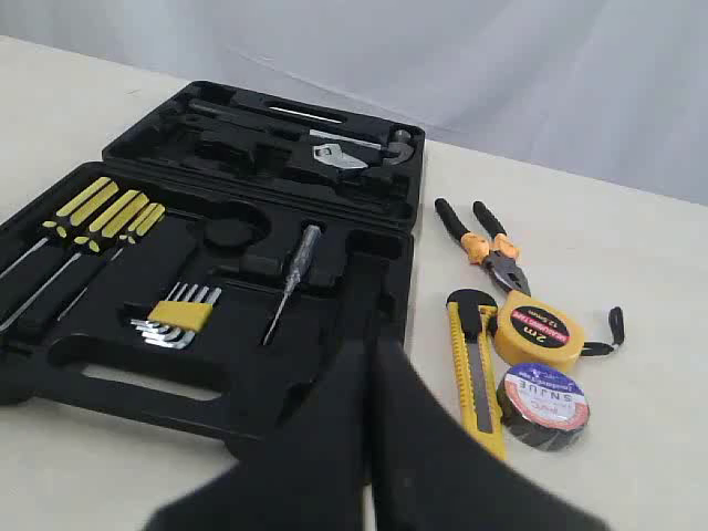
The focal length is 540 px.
[request] Where along the depth axis is the surface at (543,90), counting from the camera?
[reply] 96.8 centimeters.
[request] Where along the depth axis is the surface at (345,80), counting from the camera?
[reply] 102.1 centimeters.
[request] Where along the depth axis is the surface at (491,339), counting from the camera?
[reply] 38.8 centimeters.
[request] Where along the depth axis is the surface at (66,383), counting from the camera?
[reply] 27.4 centimeters.
[request] Where along the depth axis is the surface at (228,458), counting from the camera?
[reply] 28.4 centimeters.
